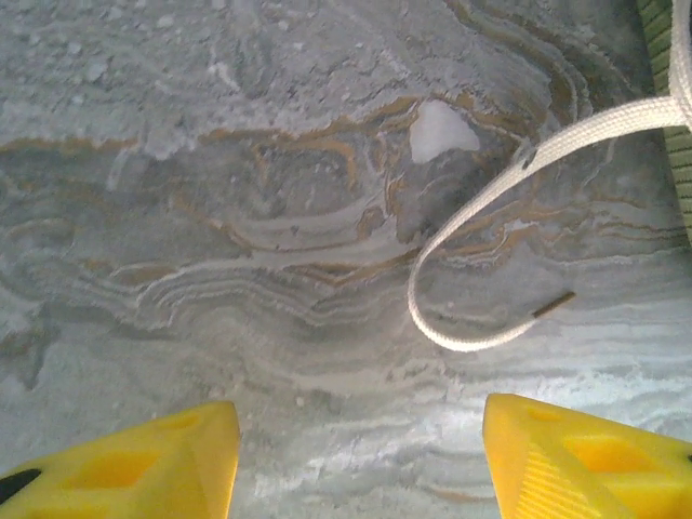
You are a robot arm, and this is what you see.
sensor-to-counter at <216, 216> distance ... 4.7 inches
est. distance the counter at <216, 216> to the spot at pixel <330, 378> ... 2.2 inches
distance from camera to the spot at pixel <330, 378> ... 4.9 inches
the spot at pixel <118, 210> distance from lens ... 4.5 inches
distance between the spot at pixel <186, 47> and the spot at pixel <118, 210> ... 1.9 inches
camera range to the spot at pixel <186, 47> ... 4.5 inches
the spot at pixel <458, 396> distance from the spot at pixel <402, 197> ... 2.5 inches
